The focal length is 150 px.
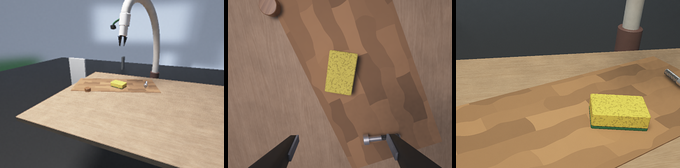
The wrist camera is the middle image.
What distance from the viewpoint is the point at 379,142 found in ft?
1.495

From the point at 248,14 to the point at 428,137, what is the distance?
60.0cm

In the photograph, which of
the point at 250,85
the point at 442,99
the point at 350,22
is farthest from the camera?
the point at 250,85

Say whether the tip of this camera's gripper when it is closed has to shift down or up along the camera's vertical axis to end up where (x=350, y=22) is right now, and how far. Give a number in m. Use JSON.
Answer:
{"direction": "up", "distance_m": 0.198}

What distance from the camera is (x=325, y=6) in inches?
15.09

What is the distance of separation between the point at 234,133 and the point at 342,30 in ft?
1.518

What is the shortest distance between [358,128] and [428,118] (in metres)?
0.195

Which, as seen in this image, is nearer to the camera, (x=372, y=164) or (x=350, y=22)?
(x=350, y=22)

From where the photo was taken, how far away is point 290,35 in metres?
0.406

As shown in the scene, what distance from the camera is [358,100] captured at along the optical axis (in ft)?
1.417

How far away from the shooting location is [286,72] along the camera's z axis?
1.418ft

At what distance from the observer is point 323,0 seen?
0.380 metres

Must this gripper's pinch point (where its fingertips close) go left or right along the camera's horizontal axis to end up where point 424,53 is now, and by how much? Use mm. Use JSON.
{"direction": "right", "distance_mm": 214}

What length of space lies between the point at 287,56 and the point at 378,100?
28.0 centimetres

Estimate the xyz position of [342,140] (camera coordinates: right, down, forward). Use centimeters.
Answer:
(0.7, 17.0, 46.4)

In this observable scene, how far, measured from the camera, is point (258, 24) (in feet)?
1.341

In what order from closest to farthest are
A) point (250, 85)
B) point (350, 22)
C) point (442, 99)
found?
point (350, 22)
point (442, 99)
point (250, 85)

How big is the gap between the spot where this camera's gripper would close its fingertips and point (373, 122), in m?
0.341

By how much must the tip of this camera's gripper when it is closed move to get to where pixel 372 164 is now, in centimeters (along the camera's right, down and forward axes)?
(9.8, 20.7, 35.4)

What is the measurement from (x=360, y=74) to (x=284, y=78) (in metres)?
0.214

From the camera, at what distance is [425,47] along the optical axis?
0.389 metres

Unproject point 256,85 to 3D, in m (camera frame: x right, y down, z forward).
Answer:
(-0.245, 0.005, 0.449)

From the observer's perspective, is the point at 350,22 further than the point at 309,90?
No

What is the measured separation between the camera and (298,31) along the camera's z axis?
15.82 inches

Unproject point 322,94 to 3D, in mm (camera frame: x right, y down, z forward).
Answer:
(-50, 28, 436)

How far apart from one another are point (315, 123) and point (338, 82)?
0.525ft
